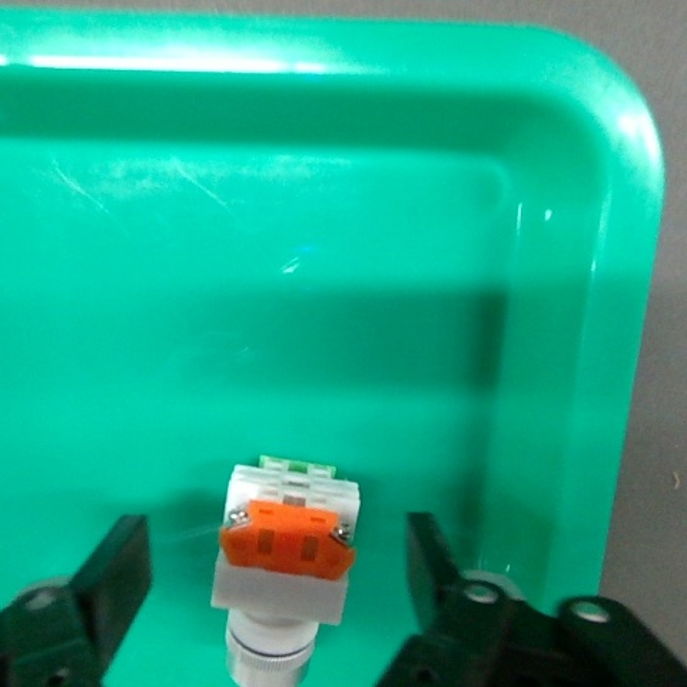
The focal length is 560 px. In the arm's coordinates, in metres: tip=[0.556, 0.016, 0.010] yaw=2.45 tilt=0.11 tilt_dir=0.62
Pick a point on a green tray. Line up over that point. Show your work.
Green tray: at (163, 251)
Where the gripper would land: (278, 559)
Gap right in the image ~ -0.031 m
Gap up in the image ~ 0.090 m
Image right, in the arm's axes = (cos(yaw), sin(yaw)) = (cos(2.45), sin(2.45)) = (-0.770, 0.638)
Image up, in the arm's axes = (-sin(yaw), cos(yaw)) = (-0.638, -0.770)
Move = gap right * image right + gap up * image up = -0.031 * (-0.770, 0.638) + 0.090 * (-0.638, -0.770) = (-0.034, -0.089) m
New position = tip + move = (0.556, 0.016) + (-0.034, -0.089) = (0.522, -0.073) m
Distance to move = sqrt((-0.034)**2 + (-0.089)**2) = 0.095 m
Lined up before moving (within 0.02 m)? 0.095 >= 0.02, so no
